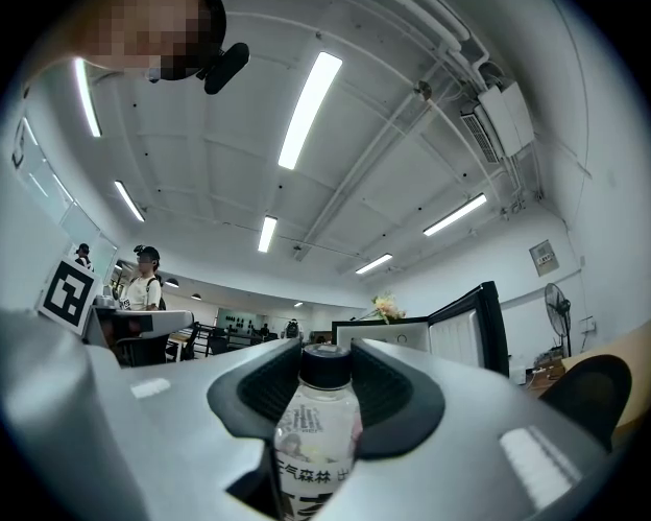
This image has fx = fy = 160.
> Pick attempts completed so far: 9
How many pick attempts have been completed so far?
9 attempts
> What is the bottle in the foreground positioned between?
The two dark gripper fingers
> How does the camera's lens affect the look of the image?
It is a wide fisheye view, with curved lines and dark corners.
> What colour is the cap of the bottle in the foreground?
Black
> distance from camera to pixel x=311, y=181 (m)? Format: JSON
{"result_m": 2.7}
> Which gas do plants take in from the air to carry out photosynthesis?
Plants take in carbon dioxide for photosynthesis.
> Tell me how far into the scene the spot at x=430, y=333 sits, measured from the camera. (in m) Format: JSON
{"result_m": 0.5}
